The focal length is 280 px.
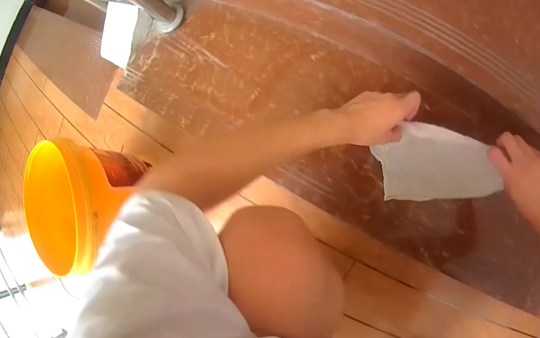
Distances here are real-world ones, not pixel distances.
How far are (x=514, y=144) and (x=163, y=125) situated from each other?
89.1 cm

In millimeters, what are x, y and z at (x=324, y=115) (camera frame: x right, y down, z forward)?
(74, -73, 368)

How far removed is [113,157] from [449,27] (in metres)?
0.78

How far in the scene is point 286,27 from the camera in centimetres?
54.8

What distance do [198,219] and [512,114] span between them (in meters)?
0.48

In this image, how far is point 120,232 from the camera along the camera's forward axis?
0.709 ft

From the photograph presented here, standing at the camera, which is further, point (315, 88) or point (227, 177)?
point (315, 88)

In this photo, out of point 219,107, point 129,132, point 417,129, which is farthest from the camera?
point 129,132

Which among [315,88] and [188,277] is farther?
[315,88]

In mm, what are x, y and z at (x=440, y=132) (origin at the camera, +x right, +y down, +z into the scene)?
(268, -59, 377)

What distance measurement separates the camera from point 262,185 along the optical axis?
793mm

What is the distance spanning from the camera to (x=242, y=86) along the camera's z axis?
1.888 ft

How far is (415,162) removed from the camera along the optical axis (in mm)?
463

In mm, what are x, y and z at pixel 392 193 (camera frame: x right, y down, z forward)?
(232, 47, 491)

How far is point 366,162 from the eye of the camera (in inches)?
20.12

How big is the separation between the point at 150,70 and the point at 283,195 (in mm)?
494

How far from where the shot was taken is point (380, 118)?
0.36 m

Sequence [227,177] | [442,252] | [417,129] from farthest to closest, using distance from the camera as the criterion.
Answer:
[442,252]
[417,129]
[227,177]

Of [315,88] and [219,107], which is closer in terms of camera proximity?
[315,88]

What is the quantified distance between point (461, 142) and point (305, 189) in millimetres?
304

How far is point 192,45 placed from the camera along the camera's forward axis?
0.62m

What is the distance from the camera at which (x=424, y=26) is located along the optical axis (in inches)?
13.31

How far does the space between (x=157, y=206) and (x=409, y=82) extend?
498mm
